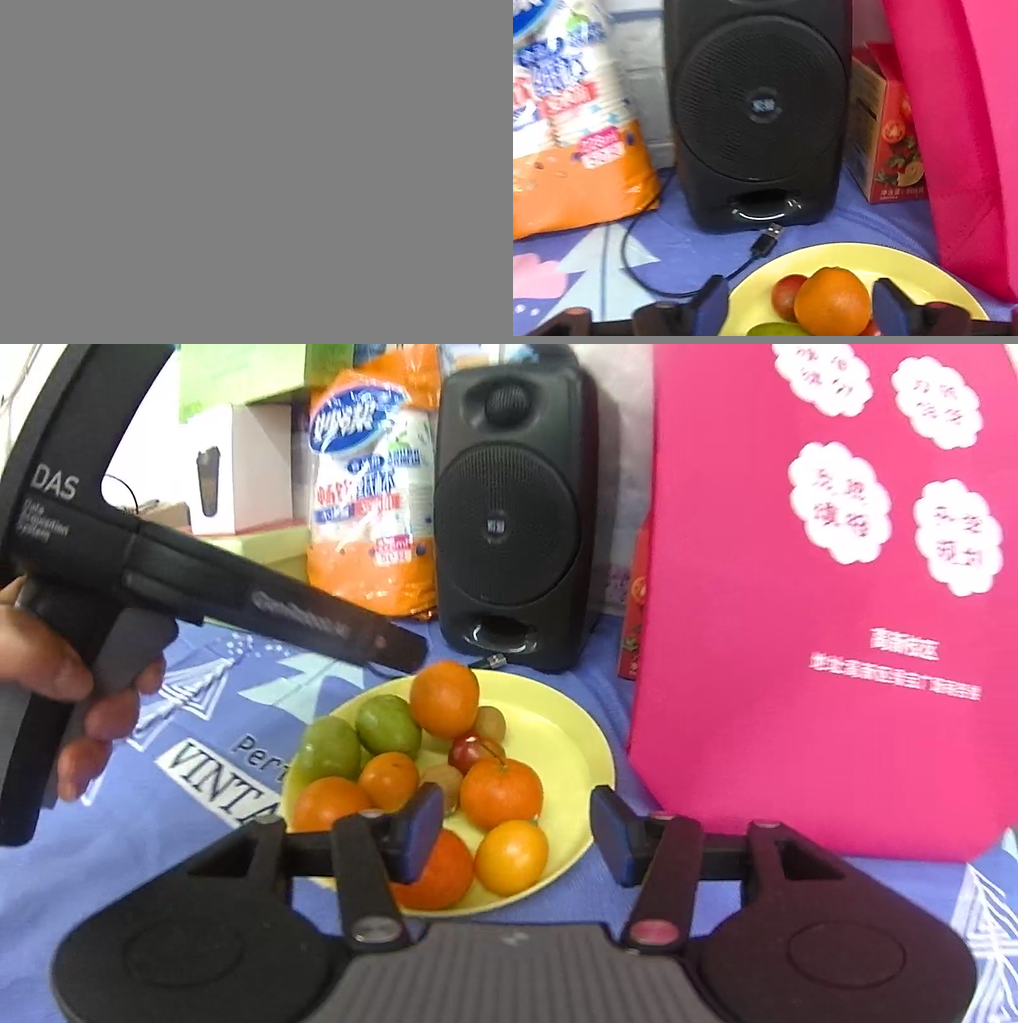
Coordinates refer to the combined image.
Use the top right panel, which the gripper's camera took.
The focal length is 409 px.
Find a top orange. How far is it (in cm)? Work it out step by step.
Location: (832, 305)
Opposite edges: (803, 282), (865, 329)
Size in pixels = √((865 − 803)² + (329 − 282)²) = 78 px
Physical size ≈ 4.4 cm
Distance = focal length × physical size / size in pixels = 409 × 4.4 / 78 = 23.1 cm
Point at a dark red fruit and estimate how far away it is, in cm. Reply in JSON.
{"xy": [788, 294], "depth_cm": 24.3}
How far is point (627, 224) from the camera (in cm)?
31.6
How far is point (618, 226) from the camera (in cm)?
31.4
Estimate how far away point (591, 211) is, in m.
0.296
